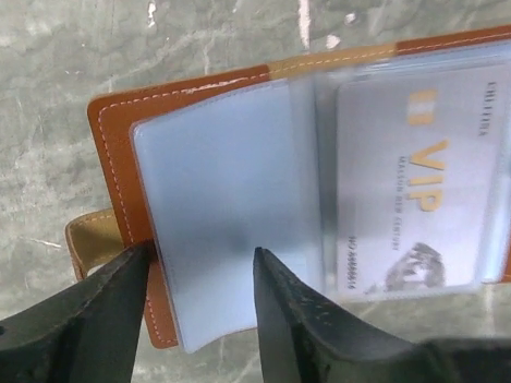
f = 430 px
Q1. Is the strip of image to the left of the brown card holder at (98,235) narrower than the strip to its right?
A1. yes

Q2. Which way should the white credit card at (420,134) slide to reach the nearer side edge of the photo, right or left?
A2. right

